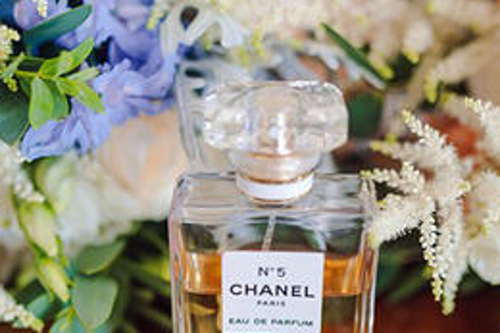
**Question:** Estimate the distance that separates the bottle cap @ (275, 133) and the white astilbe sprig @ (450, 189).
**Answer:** From the bottle cap @ (275, 133) to the white astilbe sprig @ (450, 189) it is 65 millimetres.

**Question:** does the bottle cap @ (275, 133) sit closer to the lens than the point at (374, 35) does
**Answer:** yes

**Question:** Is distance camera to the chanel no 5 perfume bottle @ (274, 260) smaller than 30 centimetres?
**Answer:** no

